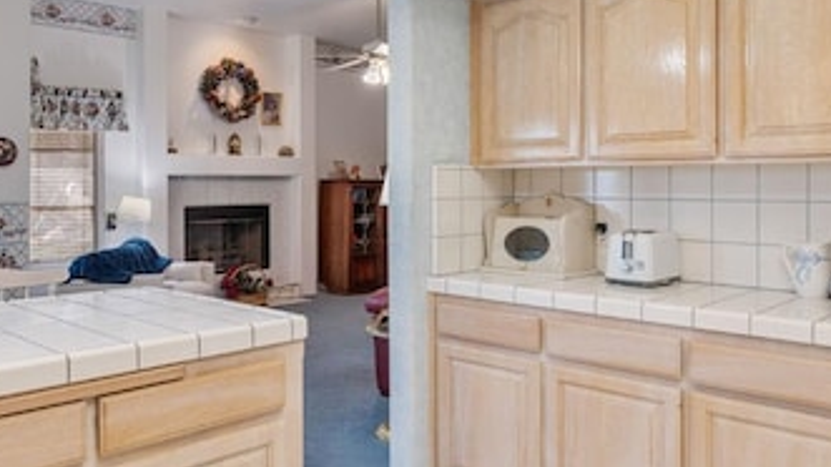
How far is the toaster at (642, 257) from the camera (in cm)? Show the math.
Opposite edges: (603, 257), (680, 257)
Real span: about 25.7 cm
Span in the image = 680 - 603 = 77 px
Focal length: about 720 px
Depth = focal length * real span / span in the image = 720 * 25.7 / 77 = 240.3 cm
